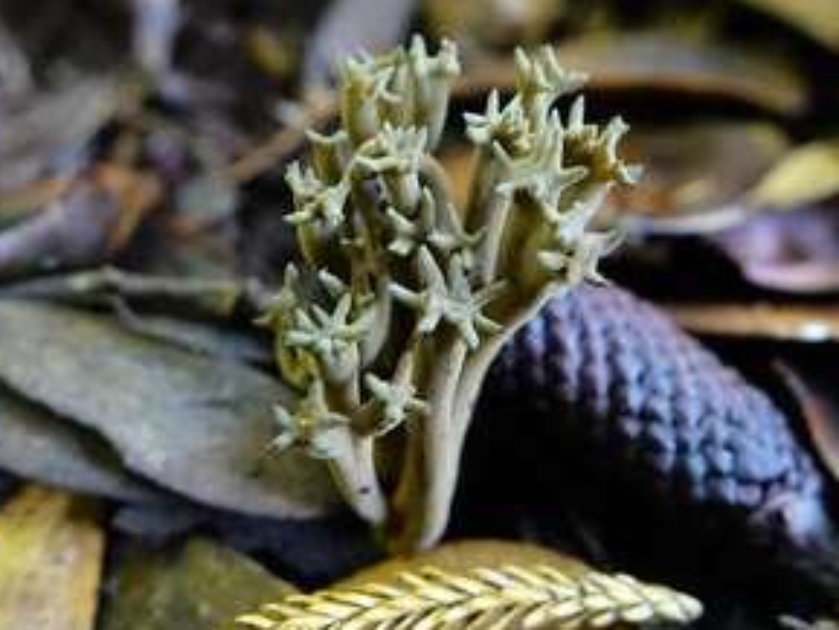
[request] How long is the fungus branch physically?
[reply] The estimated length of the fungus branch is 4.6 centimetres.
[request] depth of the fungus branch
[reply] Seen from the camera, the fungus branch lies at a depth of 19.7 centimetres.
